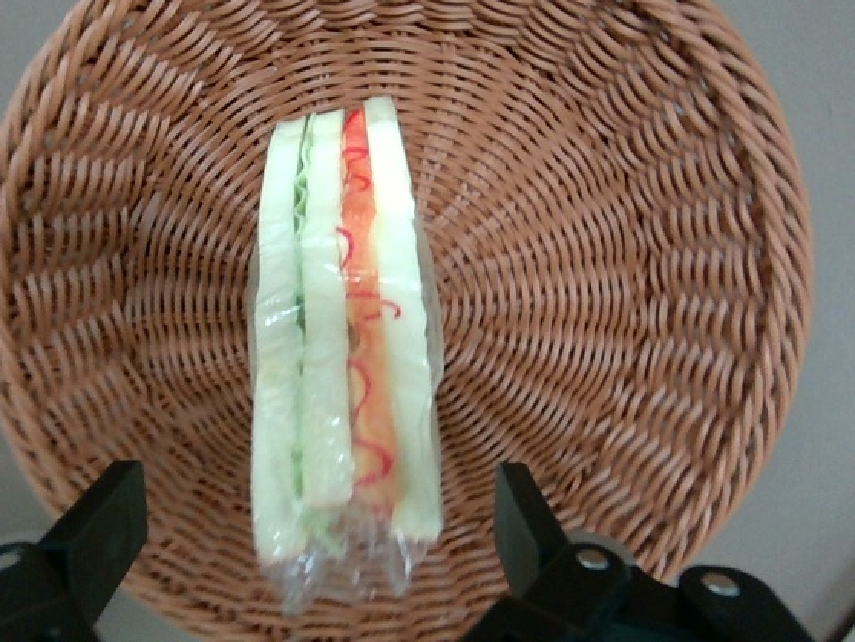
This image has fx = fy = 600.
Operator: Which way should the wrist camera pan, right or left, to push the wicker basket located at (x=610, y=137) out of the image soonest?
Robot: left
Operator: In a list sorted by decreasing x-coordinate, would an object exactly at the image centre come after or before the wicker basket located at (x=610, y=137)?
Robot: after
